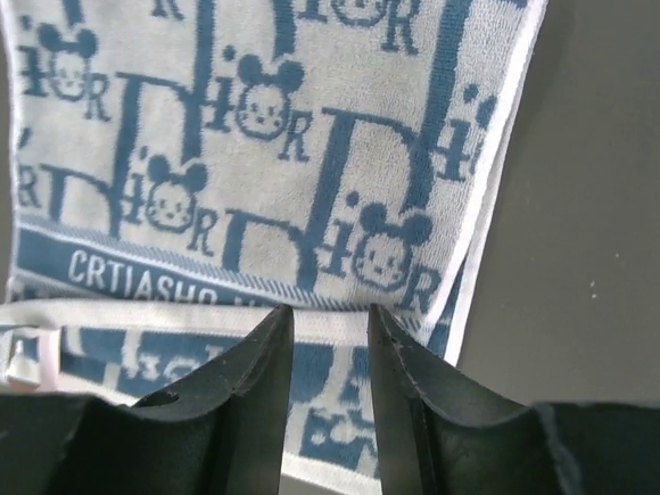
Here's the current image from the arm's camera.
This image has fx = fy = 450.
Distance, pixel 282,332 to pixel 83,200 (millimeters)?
Approximately 176 millimeters.

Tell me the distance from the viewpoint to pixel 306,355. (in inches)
The depth is 8.4 inches.

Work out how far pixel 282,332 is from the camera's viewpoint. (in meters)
Estimated at 0.117 meters.

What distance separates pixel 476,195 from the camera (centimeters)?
The camera is 18.3 centimeters from pixel 476,195.

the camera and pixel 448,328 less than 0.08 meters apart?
no

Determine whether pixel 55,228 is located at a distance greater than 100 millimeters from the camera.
yes

